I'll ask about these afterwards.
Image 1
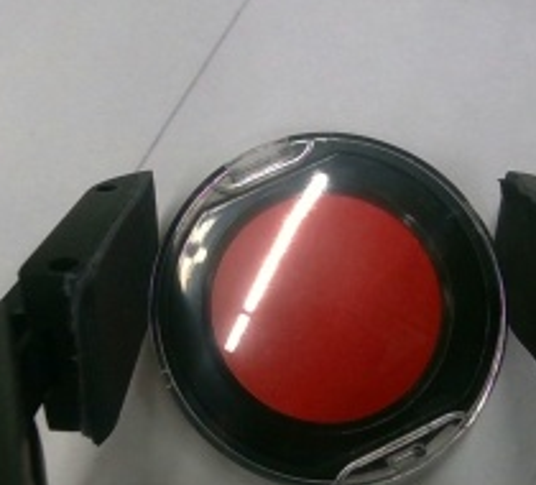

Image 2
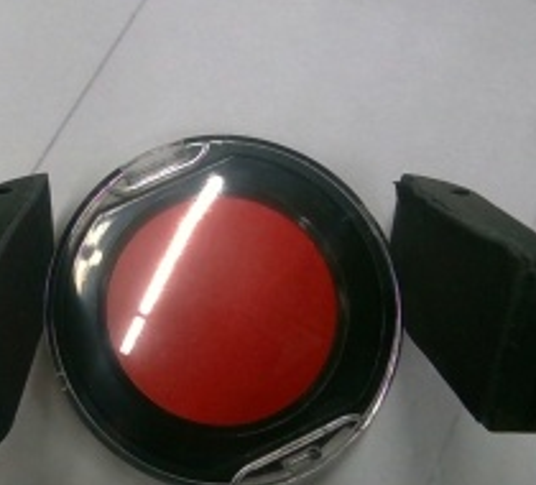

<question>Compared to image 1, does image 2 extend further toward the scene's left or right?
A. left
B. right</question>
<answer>B.</answer>
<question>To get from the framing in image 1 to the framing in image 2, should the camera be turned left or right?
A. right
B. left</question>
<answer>A.</answer>
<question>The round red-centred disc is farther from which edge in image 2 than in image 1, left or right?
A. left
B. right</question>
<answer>B.</answer>
